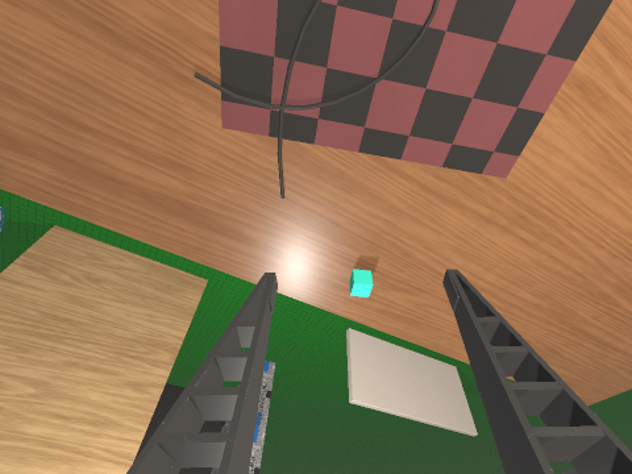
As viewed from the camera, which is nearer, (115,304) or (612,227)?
(612,227)

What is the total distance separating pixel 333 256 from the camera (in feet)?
1.564

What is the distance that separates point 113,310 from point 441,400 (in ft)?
5.708

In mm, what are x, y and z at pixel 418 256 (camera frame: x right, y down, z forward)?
(156, 29, 470)

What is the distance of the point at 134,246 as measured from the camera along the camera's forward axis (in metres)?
1.487

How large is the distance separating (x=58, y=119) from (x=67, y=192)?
10.4 cm

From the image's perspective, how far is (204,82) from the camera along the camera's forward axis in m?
0.318

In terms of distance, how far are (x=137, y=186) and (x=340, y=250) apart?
0.283 metres

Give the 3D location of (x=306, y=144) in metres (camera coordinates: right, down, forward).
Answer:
(-0.011, -0.108, 0.362)

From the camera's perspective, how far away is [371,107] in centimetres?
32.9

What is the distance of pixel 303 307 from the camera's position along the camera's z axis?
1736 millimetres

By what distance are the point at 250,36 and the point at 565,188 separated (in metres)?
0.415

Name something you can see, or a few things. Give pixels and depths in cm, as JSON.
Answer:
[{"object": "block", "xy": [361, 283], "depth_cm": 47.2}]

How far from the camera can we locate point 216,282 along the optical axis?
1.627 meters

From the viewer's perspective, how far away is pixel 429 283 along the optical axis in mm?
509

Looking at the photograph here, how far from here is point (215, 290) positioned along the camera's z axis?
5.470 feet
